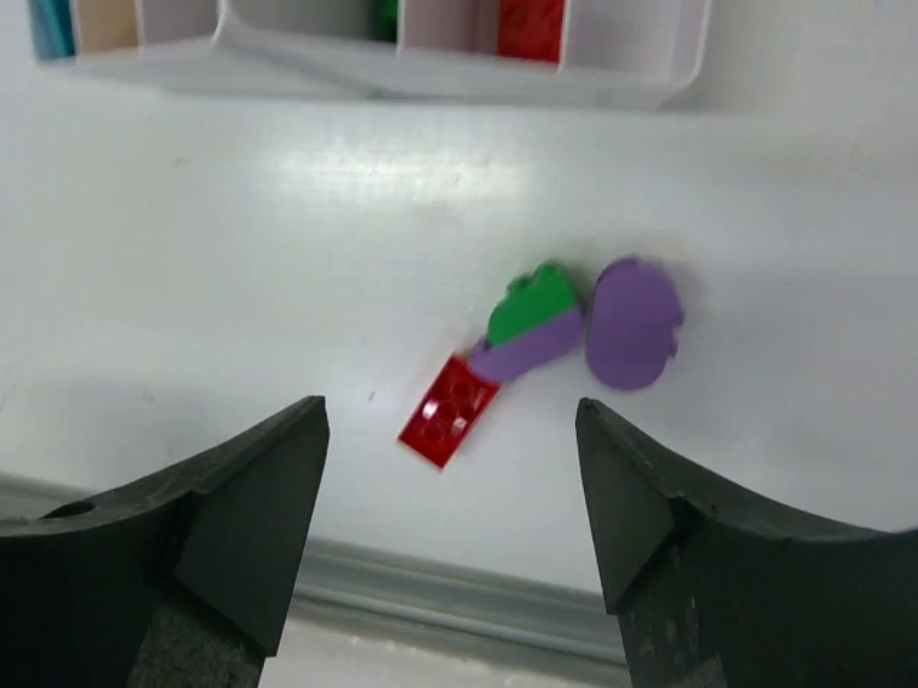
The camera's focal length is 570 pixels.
### Estimate the distance that separates the white organizer tray located at (633, 53) and the red lego brick located at (456, 397). In millimeters, please. A rough figure will do. Say it as you would aloud.
One hundred ninety-one millimetres

### I'm wondering whether the red lego brick located at (456, 397) is less wide than 60 millimetres.
Yes

### Which is closer: the white organizer tray, the red lego brick located at (456, 397)?
The white organizer tray

